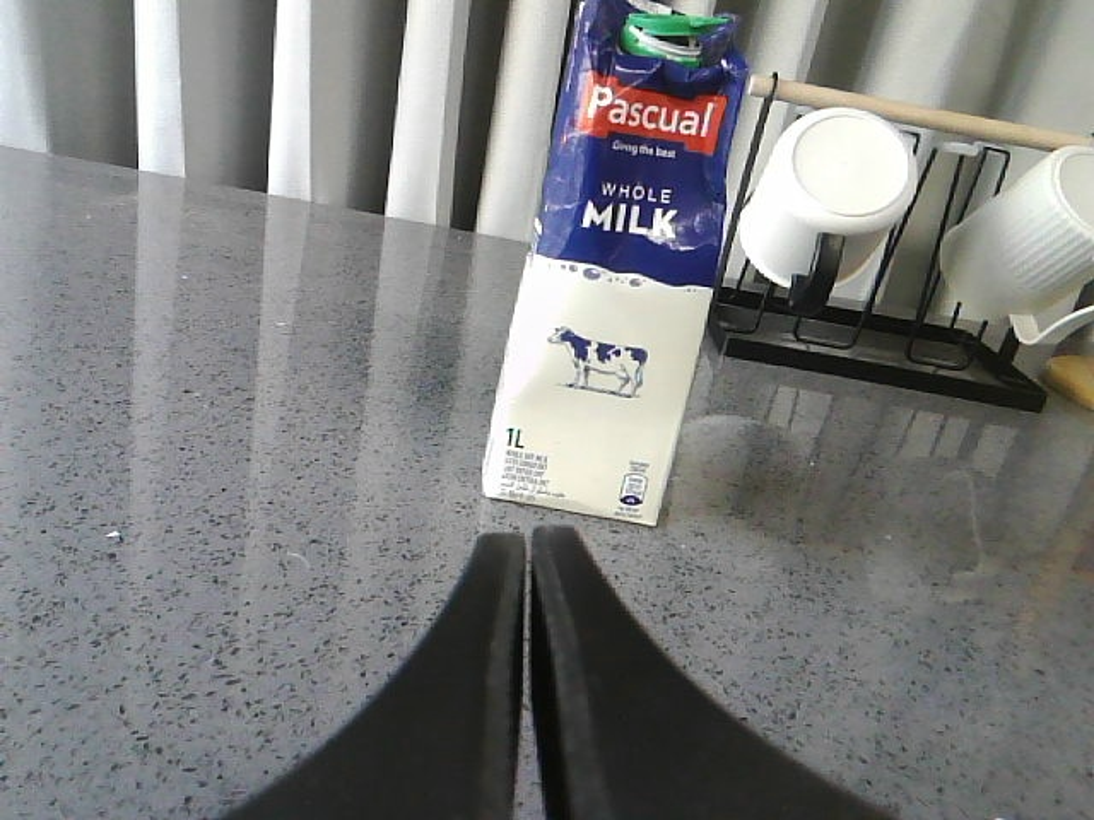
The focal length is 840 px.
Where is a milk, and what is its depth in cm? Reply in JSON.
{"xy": [619, 257], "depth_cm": 30.5}
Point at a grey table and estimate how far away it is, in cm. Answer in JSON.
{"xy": [224, 429], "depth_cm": 37.0}
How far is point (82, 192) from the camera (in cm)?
66.7
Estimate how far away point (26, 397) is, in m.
0.37
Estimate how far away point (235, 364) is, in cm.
43.0
